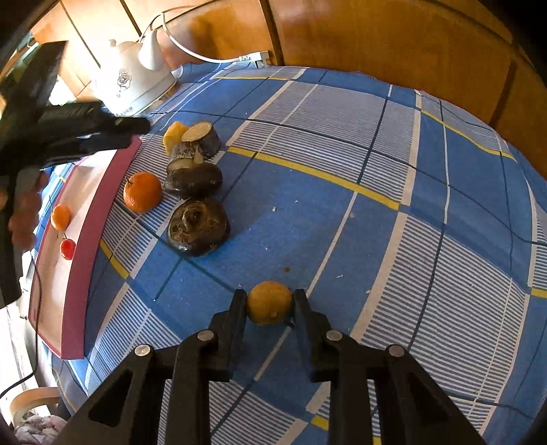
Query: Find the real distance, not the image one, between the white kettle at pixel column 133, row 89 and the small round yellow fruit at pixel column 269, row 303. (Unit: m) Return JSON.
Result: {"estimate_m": 0.408}
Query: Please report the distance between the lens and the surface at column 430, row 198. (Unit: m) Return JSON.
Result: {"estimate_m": 0.131}
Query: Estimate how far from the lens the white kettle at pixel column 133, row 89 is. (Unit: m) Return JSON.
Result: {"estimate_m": 0.242}
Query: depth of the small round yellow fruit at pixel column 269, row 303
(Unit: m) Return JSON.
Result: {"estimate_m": 0.108}
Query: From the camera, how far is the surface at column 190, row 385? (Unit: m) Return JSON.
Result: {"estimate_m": 0.051}
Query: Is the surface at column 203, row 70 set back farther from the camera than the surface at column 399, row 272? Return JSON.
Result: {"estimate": true}
